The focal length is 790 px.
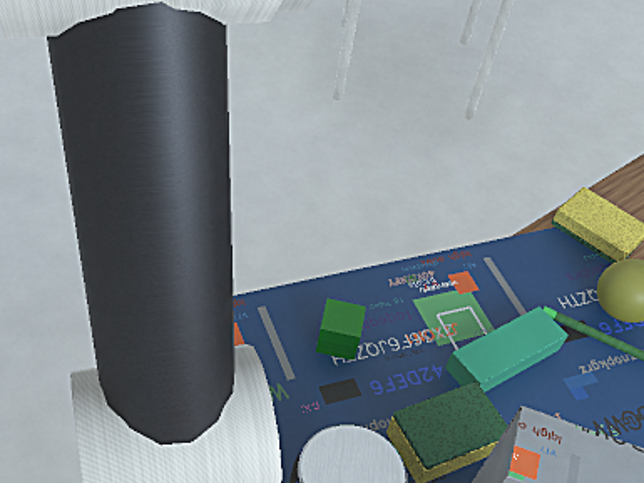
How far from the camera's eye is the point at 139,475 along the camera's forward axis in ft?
1.366

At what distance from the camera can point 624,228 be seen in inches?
35.73

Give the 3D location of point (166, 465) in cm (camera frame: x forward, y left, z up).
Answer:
(42.0, 8.6, -12.3)

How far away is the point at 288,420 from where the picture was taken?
0.709 meters

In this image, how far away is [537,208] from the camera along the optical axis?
2.117m

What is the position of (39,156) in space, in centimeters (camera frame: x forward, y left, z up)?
(200.6, 72.8, 22.0)

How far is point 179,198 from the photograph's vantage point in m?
0.353

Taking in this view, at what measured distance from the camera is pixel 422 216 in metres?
2.039

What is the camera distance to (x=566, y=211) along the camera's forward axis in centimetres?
91.4

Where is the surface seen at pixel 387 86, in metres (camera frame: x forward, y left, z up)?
(2.399, -0.189, 0.457)

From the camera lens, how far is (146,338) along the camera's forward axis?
0.385 m

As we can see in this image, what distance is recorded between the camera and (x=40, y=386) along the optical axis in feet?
5.089
